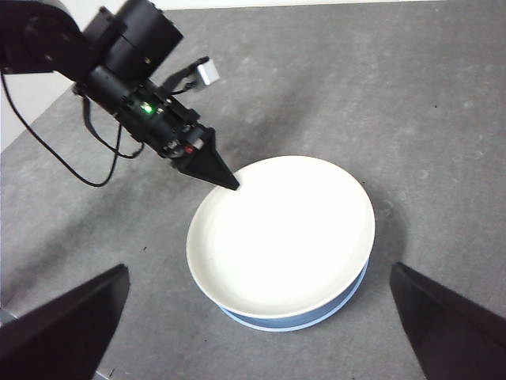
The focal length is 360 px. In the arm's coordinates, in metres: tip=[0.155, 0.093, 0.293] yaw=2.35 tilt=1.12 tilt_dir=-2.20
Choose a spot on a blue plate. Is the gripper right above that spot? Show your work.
Blue plate: pixel (316, 319)
Spot straight below the gripper: below the picture
Offset right in the picture ≈ -0.018 m
Offset up in the picture ≈ 0.078 m
Picture right, in the arm's axes = (cos(yaw), sin(yaw)) = (cos(2.35), sin(2.35)) = (-0.703, 0.711)
Picture up, in the arm's axes = (-sin(yaw), cos(yaw)) = (-0.711, -0.703)
Move = offset right × picture right + offset up × picture up = -0.018 × (-0.703, 0.711) + 0.078 × (-0.711, -0.703) = (-0.043, -0.068) m
New position = tip + move = (0.155, 0.093) + (-0.043, -0.068) = (0.112, 0.025) m
Distance to move = √((-0.043)² + (-0.068)²) = 0.080 m
Lined up (within 0.02 m)? 0.080 ≥ 0.02, so no
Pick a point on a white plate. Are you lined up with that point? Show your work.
White plate: pixel (281, 233)
Spot straight below the gripper: below the picture
Offset right in the picture ≈ -0.048 m
Offset up in the picture ≈ 0.178 m
Picture right, in the arm's axes = (cos(yaw), sin(yaw)) = (cos(2.35), sin(2.35)) = (-0.703, 0.711)
Picture up, in the arm's axes = (-sin(yaw), cos(yaw)) = (-0.711, -0.703)
Move = offset right × picture right + offset up × picture up = -0.048 × (-0.703, 0.711) + 0.178 × (-0.711, -0.703) = (-0.093, -0.159) m
New position = tip + move = (0.155, 0.093) + (-0.093, -0.159) = (0.062, -0.066) m
Distance to move = √((-0.093)² + (-0.159)²) = 0.184 m
Lined up (within 0.02 m)? 0.184 ≥ 0.02, so no
